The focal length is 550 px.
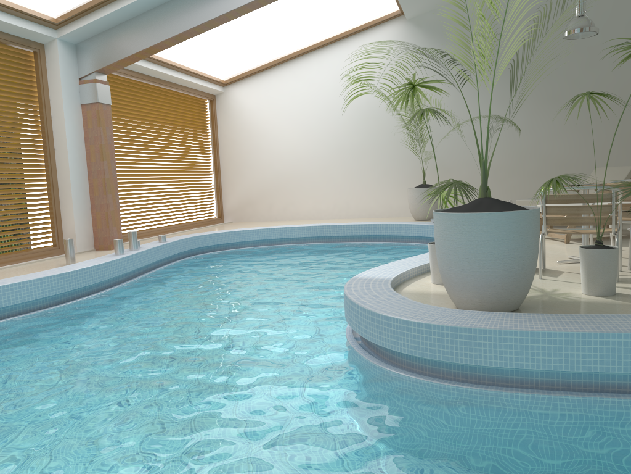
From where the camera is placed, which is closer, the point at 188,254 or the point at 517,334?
the point at 517,334

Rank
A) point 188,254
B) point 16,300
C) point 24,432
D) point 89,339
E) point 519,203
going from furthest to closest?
point 188,254, point 519,203, point 16,300, point 89,339, point 24,432

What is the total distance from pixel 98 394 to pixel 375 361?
1630mm

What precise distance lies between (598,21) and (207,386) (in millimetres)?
10741

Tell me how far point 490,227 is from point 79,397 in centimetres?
255

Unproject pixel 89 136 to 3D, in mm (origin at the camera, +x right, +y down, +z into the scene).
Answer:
(-3375, -1496, 8165)

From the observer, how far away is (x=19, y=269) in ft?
21.8

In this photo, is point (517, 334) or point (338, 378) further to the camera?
point (338, 378)

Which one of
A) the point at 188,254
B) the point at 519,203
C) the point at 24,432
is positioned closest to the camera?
the point at 24,432

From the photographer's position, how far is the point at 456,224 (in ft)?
10.9

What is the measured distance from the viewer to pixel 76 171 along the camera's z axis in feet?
26.3

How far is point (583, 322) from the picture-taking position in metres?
2.84

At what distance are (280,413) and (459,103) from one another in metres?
9.90

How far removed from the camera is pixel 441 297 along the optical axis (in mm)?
3955

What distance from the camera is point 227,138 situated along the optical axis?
508 inches

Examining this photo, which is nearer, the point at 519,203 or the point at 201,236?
the point at 519,203

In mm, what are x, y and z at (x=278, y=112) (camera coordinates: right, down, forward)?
(-837, -2848, 12472)

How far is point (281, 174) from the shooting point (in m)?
12.6

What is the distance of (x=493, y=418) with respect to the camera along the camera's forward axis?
8.32 ft

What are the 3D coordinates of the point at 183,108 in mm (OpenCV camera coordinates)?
(-2895, -2827, 12025)

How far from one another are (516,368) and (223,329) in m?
2.36

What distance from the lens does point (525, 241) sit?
3.26m

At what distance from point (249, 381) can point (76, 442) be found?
3.21 ft
